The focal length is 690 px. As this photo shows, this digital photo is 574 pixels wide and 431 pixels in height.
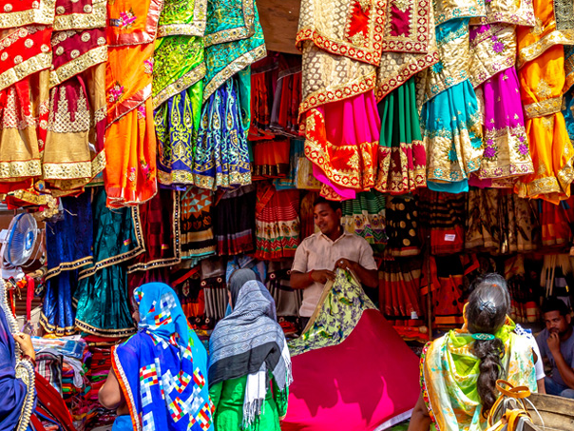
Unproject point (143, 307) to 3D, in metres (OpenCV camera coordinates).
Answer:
(-0.78, 0.51, 3.83)

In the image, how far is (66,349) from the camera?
573 cm

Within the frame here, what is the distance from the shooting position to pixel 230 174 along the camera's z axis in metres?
4.09

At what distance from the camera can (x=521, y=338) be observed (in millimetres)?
3408

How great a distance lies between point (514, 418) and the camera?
9.11 ft

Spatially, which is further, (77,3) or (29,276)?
(29,276)

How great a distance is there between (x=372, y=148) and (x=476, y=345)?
1.26m

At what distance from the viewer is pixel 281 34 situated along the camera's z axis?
4558 mm

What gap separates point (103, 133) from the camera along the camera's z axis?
152 inches

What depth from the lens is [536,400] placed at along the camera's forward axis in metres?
3.00

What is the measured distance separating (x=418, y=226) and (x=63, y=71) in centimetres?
327

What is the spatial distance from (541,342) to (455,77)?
270 centimetres

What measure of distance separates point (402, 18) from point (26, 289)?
4146mm

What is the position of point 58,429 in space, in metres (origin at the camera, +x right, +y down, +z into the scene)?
(-1.65, 1.55, 5.08)

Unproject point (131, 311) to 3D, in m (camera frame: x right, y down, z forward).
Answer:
(-1.38, 0.86, 6.22)

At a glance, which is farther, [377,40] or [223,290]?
[223,290]

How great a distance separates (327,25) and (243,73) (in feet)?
1.96

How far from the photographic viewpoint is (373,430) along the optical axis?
183 inches

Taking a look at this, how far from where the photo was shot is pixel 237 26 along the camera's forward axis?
4.01 meters

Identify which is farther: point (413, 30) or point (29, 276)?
point (29, 276)

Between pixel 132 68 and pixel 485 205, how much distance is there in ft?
10.6
